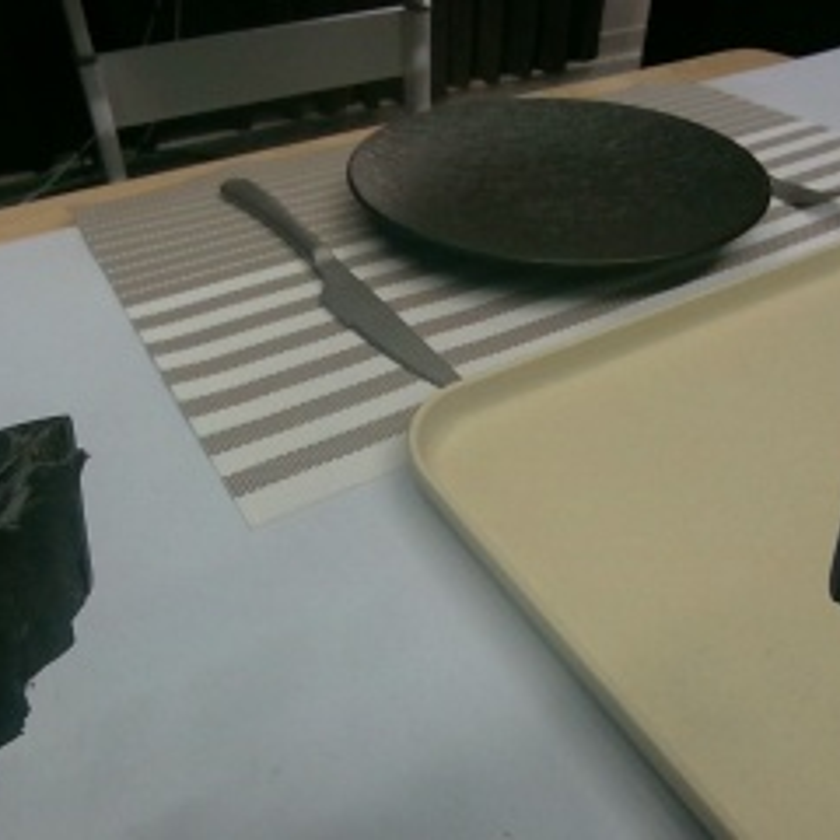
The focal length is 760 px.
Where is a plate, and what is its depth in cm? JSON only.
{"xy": [554, 173], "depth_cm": 41.5}
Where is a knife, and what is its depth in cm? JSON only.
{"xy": [337, 281], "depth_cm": 34.4}
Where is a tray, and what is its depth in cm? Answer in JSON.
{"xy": [764, 456], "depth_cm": 24.9}
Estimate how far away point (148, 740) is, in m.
0.184
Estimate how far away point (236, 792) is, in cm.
17.4
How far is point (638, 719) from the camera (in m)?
0.172
